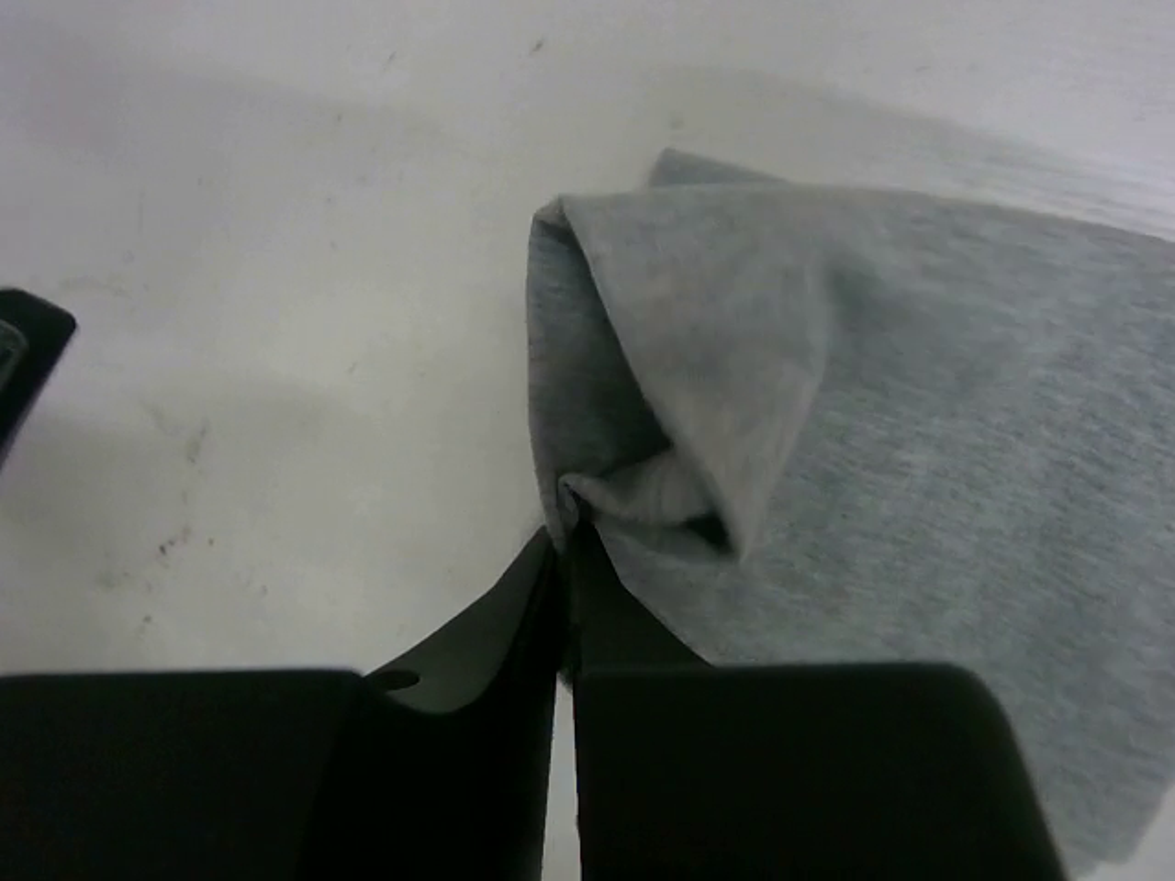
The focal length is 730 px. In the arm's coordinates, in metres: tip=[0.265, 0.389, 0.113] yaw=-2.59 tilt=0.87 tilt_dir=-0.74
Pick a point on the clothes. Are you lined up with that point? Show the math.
Clothes: pixel (918, 404)
Going straight down, the gripper lands at: (625, 511)
Error right in the image ~ 0.075 m
Error up in the image ~ 0.027 m
Image right, in the arm's axes = (cos(yaw), sin(yaw)) = (cos(-2.59), sin(-2.59)) = (-0.852, -0.524)
Image up, in the arm's axes = (-sin(yaw), cos(yaw)) = (0.524, -0.852)
Move = error right * image right + error up * image up = 0.075 * (-0.852, -0.524) + 0.027 * (0.524, -0.852) = (-0.050, -0.062) m
Target = tip + move = (0.265, 0.389) + (-0.050, -0.062) = (0.215, 0.327) m
Distance to move = sqrt((-0.050)**2 + (-0.062)**2) = 0.080 m
Lined up (within 0.02 m)? 0.080 >= 0.02, so no
